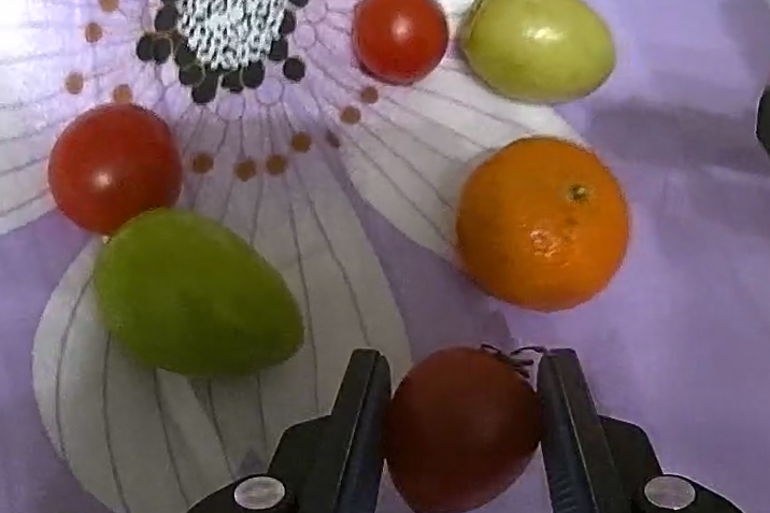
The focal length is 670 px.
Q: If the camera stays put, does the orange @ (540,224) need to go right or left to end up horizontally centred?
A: Left.
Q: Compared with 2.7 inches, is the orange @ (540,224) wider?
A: No.
